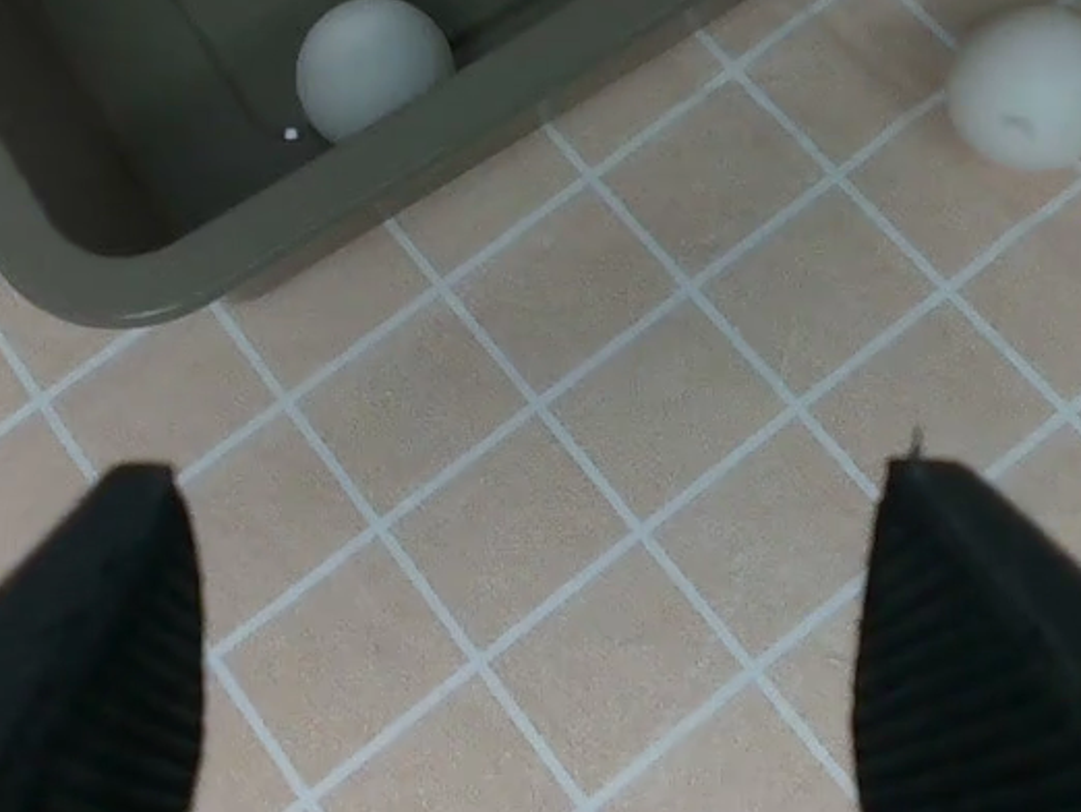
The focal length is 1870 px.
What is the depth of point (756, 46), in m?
0.49
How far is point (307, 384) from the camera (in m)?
0.46
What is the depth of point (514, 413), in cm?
45.1
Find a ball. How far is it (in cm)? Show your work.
Position in the image: (1036, 81)
Edges: (1034, 7), (1034, 170)
Apparent size = 170 - 7 = 163 px
Real size ≈ 4.0 cm
Distance = focal length * real size / apparent size = 1870 * 4.0 / 163 = 45.9 cm
